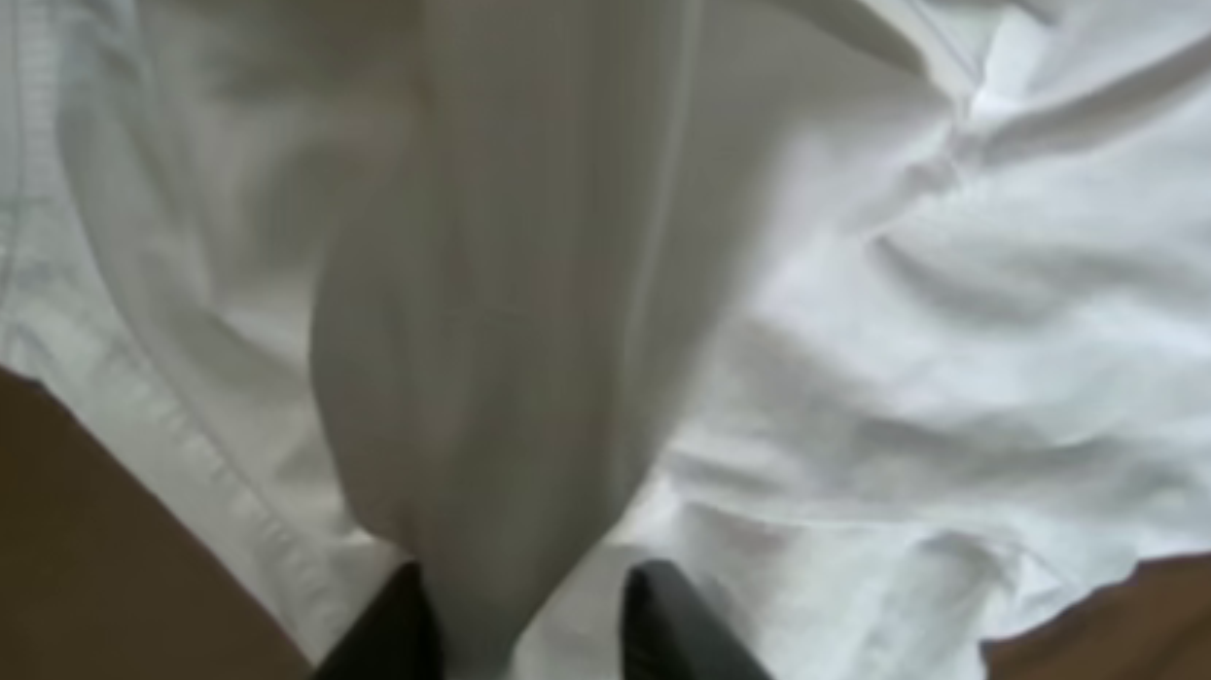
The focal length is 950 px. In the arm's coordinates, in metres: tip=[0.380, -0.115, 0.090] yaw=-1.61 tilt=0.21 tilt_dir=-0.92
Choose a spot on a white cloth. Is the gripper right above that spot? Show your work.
White cloth: at (812, 115)
Where the gripper would land: (455, 286)
Offset right in the picture: about 0.066 m
Offset up in the picture: about 0.035 m
Picture right, in the arm's axes = (cos(yaw), sin(yaw)) = (cos(-1.61), sin(-1.61)) = (-0.039, -0.999)
Picture up, in the arm's axes = (-sin(yaw), cos(yaw)) = (0.999, -0.039)
Move = offset right * picture right + offset up * picture up = 0.066 * (-0.039, -0.999) + 0.035 * (0.999, -0.039) = (0.032, -0.067) m
Target = tip + move = (0.380, -0.115) + (0.032, -0.067) = (0.412, -0.182) m
Distance to move = sqrt(0.032^2 + (-0.067)^2) = 0.074 m
Lined up (within 0.02 m)? 0.074 >= 0.02, so no
